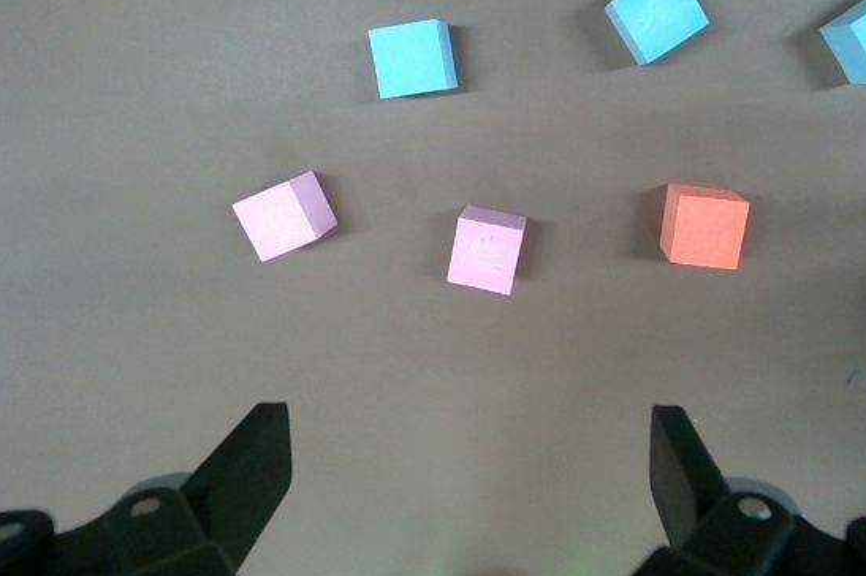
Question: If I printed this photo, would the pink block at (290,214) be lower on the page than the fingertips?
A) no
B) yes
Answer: A) no

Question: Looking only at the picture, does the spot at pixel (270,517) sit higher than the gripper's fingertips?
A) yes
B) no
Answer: B) no

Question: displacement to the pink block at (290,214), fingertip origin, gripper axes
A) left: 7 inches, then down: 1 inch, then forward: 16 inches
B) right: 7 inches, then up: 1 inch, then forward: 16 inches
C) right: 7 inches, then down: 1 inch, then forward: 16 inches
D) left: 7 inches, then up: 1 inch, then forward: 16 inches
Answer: D) left: 7 inches, then up: 1 inch, then forward: 16 inches

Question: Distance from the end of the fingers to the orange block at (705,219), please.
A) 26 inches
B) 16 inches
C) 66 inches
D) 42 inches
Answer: B) 16 inches

